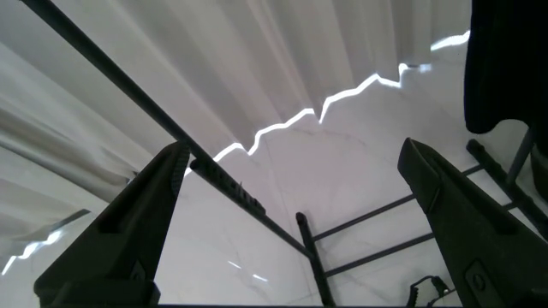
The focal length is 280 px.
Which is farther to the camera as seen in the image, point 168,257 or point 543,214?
point 168,257

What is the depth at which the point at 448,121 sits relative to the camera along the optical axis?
116.2 cm

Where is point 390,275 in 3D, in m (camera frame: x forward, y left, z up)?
(0.942, -0.410, -0.412)

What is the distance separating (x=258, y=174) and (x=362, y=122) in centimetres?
56.6

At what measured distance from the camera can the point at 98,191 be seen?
4.829 feet

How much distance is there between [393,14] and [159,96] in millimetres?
1034

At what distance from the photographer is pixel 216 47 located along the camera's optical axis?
3.683 feet

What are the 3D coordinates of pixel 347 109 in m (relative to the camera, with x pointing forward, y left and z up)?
(1.402, -0.385, 0.230)

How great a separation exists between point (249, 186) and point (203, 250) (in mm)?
368

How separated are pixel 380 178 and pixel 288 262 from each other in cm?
50.5

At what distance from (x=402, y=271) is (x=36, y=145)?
154.9cm

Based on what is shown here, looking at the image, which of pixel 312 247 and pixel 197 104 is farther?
pixel 197 104

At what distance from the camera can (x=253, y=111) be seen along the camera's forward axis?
4.700ft

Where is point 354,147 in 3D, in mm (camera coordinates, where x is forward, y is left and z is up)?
(1276, -385, 33)

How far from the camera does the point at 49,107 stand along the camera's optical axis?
1096 mm

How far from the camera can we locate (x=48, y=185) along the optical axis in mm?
1306

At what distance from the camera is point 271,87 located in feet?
4.398

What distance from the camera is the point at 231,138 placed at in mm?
1498

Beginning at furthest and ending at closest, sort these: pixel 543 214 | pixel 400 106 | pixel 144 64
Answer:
1. pixel 400 106
2. pixel 144 64
3. pixel 543 214

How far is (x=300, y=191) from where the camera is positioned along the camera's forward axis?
126.7 centimetres

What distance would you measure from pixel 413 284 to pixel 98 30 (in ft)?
4.285

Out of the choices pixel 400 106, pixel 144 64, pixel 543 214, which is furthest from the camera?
pixel 400 106

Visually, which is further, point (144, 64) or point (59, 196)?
point (59, 196)
